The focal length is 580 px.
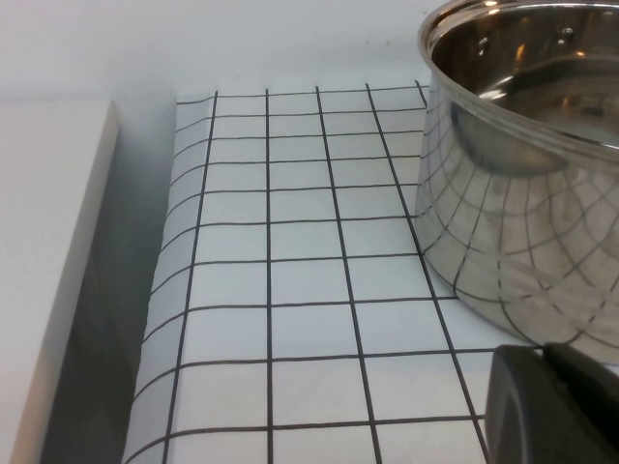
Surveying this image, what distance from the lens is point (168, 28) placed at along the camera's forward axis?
0.543m

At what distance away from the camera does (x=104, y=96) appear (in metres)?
0.574

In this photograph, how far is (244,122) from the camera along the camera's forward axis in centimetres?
52.1

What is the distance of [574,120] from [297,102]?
0.241m

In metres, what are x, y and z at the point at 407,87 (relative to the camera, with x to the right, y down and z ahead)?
(0.094, -0.143, 0.563)

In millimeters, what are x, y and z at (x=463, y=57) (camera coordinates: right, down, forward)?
(98, -114, 373)

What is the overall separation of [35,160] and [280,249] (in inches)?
9.33

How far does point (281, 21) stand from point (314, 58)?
4.7cm

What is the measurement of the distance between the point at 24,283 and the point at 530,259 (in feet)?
0.962

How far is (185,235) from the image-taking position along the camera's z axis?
15.70 inches

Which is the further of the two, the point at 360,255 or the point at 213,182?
the point at 213,182

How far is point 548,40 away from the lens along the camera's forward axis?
0.399 m

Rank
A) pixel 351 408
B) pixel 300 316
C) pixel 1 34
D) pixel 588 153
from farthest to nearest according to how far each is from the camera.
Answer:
pixel 1 34, pixel 300 316, pixel 351 408, pixel 588 153

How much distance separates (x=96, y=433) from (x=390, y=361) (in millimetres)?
399

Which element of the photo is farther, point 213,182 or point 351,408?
point 213,182

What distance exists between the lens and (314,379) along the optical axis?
296mm

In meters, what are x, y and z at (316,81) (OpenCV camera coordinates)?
(0.006, -0.152, 0.575)

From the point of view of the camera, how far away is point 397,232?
0.389 m

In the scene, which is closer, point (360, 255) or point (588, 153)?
point (588, 153)

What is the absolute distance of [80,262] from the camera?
39.4 cm

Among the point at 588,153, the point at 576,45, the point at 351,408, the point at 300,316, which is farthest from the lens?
the point at 576,45

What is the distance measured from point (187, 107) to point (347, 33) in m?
0.170

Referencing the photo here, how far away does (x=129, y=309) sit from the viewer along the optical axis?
73.2cm
